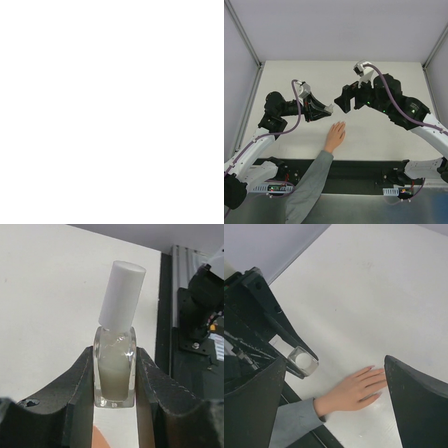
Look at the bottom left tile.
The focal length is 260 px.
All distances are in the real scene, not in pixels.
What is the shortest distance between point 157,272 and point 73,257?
22.8 cm

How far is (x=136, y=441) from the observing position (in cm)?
41.9

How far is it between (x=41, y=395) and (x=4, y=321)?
0.459 m

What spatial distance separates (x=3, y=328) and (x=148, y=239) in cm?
53.0

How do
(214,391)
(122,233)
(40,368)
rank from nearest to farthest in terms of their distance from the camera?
(40,368)
(214,391)
(122,233)

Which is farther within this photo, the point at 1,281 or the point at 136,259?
the point at 136,259

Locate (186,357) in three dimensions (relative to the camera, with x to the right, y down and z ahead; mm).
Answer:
(153, 44, 533)

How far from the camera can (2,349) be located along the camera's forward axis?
0.467 metres

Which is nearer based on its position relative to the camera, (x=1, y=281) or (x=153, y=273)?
(x=1, y=281)

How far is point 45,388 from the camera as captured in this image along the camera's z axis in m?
0.092

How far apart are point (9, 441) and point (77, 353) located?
18.11 inches

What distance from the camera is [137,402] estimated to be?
0.402 feet

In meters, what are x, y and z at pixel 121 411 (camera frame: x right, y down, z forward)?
(0.017, 0.126, 0.445)

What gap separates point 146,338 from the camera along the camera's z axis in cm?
54.9

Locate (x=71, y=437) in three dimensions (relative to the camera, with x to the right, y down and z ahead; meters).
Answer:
(-0.010, 0.025, 0.065)

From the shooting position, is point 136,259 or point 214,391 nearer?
point 214,391

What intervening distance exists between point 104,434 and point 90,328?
208 millimetres

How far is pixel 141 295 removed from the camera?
24.64 inches

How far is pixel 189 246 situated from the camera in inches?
31.40

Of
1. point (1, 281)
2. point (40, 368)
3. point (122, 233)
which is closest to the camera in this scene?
point (40, 368)

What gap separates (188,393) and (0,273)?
0.578 m

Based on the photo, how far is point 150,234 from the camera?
2.589 feet

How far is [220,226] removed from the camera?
0.736 metres
